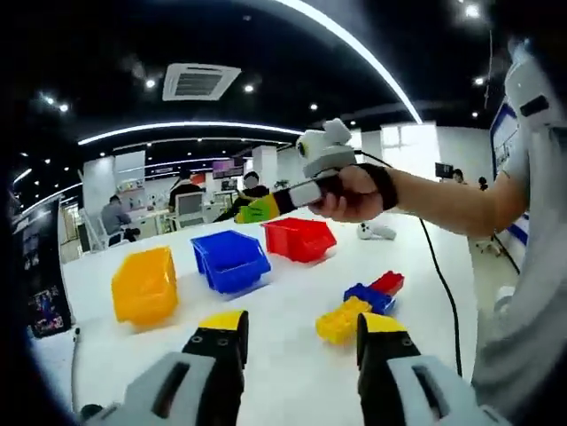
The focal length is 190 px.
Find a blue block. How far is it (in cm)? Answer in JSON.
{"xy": [383, 302], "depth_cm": 20.0}
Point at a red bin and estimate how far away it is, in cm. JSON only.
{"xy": [302, 240], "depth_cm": 42.0}
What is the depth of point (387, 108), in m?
3.255
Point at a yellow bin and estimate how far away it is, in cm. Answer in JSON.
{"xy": [144, 288], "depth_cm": 28.4}
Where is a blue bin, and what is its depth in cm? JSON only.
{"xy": [231, 257], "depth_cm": 44.3}
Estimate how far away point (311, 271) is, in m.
0.393
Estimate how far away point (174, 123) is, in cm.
272.2
